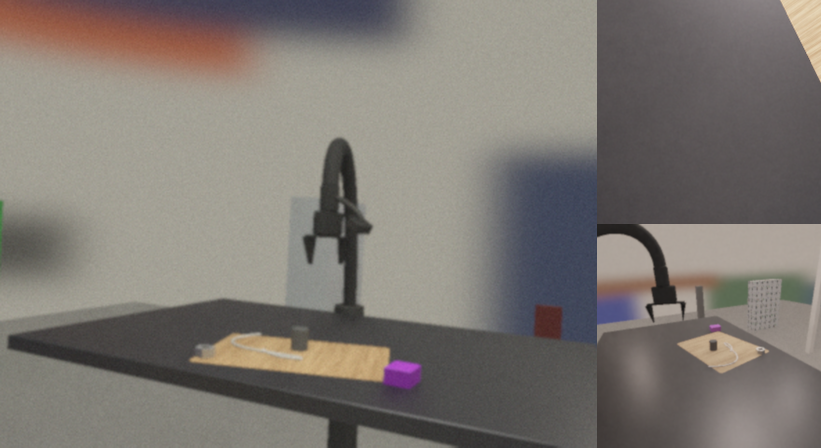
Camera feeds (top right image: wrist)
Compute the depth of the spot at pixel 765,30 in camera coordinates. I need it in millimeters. I'd say 244mm.
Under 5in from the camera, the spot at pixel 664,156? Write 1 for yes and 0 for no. 0
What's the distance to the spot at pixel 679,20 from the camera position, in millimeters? About 234mm from the camera.
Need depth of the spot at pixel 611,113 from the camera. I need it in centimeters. About 25.8cm from the camera.
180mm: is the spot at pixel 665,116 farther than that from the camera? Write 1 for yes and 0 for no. 1
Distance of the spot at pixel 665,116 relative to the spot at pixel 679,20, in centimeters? My estimate is 8.1cm.
